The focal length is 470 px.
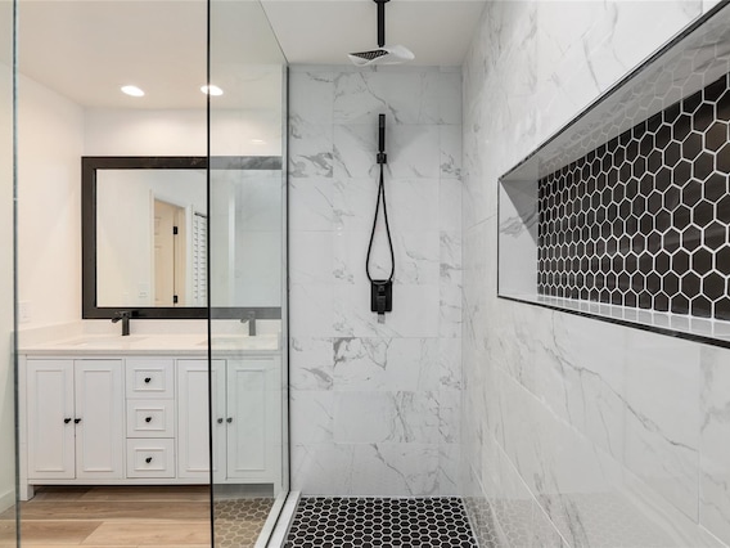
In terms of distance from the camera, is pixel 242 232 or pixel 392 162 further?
pixel 392 162

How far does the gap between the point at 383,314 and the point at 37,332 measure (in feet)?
7.27

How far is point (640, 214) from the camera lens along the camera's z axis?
108 cm

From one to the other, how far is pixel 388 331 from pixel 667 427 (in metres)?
1.94

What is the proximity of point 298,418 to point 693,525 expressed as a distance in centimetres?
220

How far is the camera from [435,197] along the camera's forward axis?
8.75ft

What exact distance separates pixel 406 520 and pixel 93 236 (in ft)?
9.16

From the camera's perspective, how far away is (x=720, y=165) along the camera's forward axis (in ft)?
2.68

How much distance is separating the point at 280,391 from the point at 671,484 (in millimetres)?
1989

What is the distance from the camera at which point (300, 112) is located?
2677 millimetres

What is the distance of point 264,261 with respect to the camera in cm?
216

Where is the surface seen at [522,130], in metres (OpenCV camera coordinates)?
(0.50, -0.46, 1.50)

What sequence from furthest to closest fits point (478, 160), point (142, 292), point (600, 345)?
point (142, 292) → point (478, 160) → point (600, 345)

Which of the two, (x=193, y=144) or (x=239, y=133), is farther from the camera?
(x=193, y=144)

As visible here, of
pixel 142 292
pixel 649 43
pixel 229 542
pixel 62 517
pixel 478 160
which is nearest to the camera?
pixel 649 43

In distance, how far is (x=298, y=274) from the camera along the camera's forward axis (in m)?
2.68

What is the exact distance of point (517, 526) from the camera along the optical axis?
159 centimetres

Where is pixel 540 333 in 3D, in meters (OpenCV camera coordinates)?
(0.51, 0.17, 1.37)

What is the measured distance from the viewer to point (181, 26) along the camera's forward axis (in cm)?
233

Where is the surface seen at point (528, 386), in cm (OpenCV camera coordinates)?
(51, 35, 147)

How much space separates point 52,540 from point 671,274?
3.00 meters

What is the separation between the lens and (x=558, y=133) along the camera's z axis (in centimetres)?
118

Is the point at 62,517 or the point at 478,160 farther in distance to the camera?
the point at 62,517
